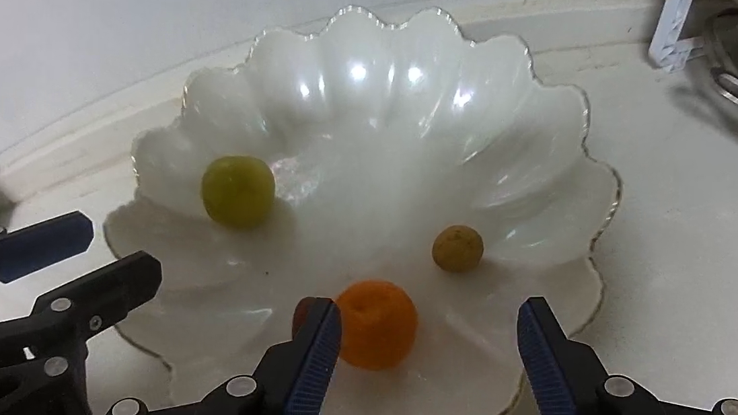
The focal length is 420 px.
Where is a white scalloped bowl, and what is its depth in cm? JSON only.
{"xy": [387, 134], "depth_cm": 29.6}
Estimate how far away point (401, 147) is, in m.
0.29
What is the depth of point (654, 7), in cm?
34.0
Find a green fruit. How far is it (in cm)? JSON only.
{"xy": [238, 185], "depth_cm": 22.9}
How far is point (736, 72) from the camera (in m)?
0.25
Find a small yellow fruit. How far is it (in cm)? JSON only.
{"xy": [458, 247], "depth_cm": 22.1}
